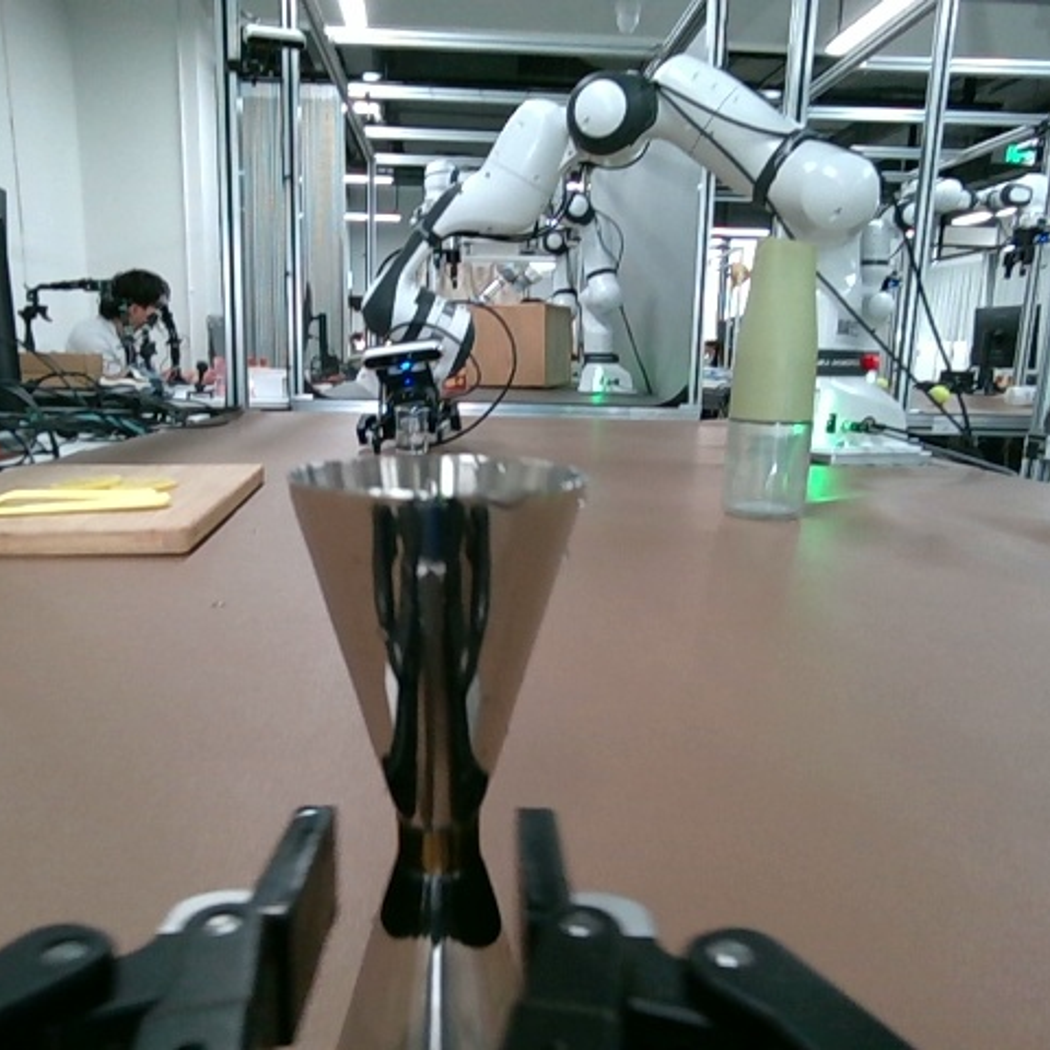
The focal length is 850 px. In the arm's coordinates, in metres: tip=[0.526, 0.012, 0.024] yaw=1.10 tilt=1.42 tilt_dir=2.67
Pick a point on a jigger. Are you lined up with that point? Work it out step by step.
Jigger: at (434, 591)
Where the gripper would land if lowered vertically: (424, 854)
Offset right in the image ≈ 0.004 m
Offset up in the image ≈ -0.028 m (measured in the arm's xy plane; from this camera angle, the point appears above the landing spot)
Image right, in the arm's axes = (cos(yaw), sin(yaw)) = (cos(1.10), sin(1.10)) = (0.454, 0.891)
Image up, in the arm's axes = (-sin(yaw), cos(yaw)) = (-0.891, 0.454)
Move = offset right × image right + offset up × image up = 0.004 × (0.454, 0.891) + (-0.028) × (-0.891, 0.454) = (0.027, -0.009) m
Target = tip + move = (0.526, 0.012) + (0.027, -0.009) = (0.553, 0.003) m
Length of the move = √(0.027² + (-0.009)²) = 0.028 m
Lined up (within 0.02 m)? 0.028 ≥ 0.02, so no
